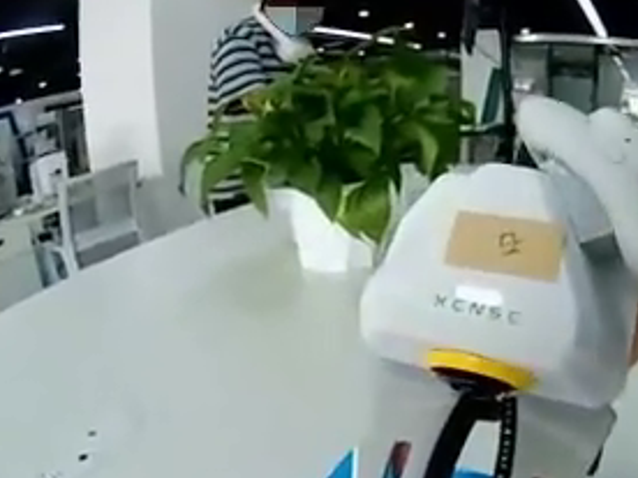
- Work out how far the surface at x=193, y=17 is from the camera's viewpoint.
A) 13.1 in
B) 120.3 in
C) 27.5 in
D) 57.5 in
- B
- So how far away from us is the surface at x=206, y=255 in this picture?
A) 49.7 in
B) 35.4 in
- B
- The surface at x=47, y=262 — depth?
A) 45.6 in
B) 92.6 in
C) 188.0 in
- B
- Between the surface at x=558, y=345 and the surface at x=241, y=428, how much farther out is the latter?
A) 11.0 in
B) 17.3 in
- A
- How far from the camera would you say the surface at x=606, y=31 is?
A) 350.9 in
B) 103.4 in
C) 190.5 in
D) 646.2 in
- C
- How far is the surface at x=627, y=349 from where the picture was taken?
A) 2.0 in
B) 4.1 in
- B
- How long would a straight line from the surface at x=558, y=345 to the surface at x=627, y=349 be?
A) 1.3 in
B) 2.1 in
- A
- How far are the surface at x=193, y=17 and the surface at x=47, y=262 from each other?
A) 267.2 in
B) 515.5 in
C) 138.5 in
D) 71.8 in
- D
